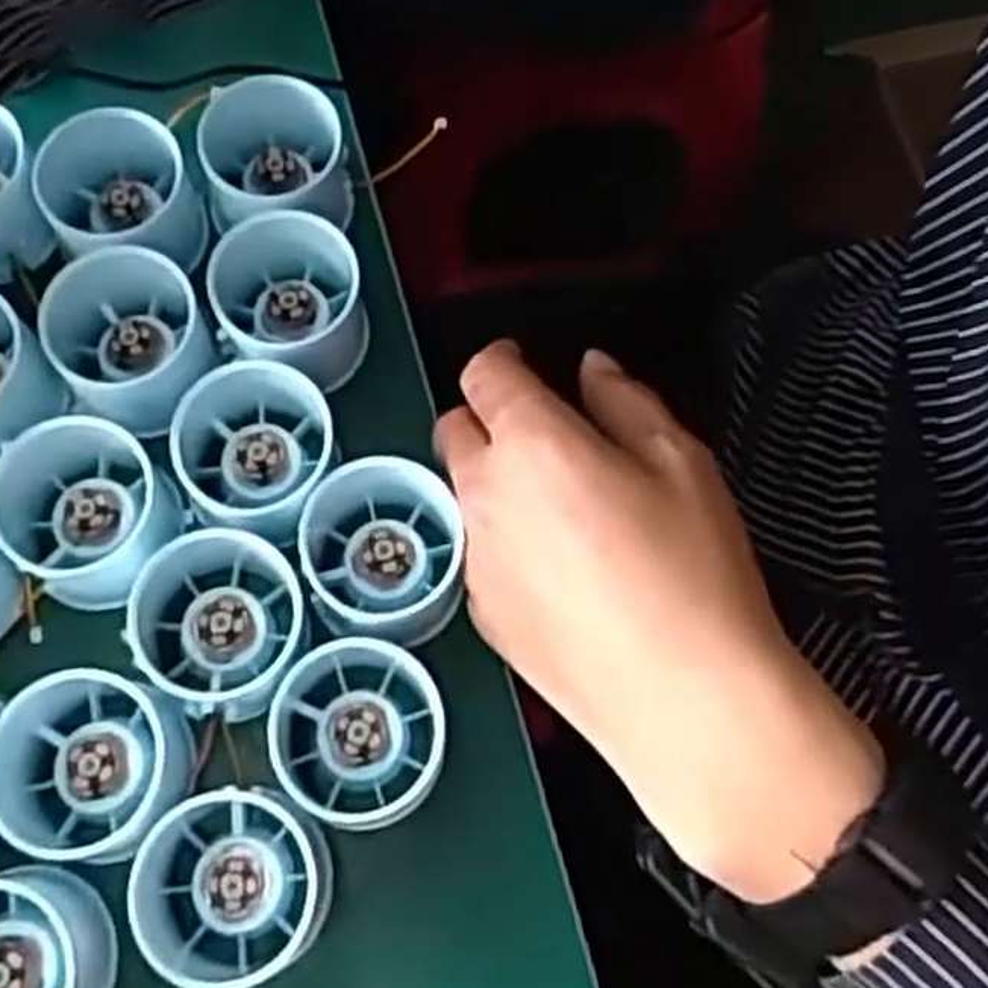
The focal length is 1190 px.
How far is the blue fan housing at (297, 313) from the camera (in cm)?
42.5
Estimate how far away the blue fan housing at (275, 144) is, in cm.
44.0
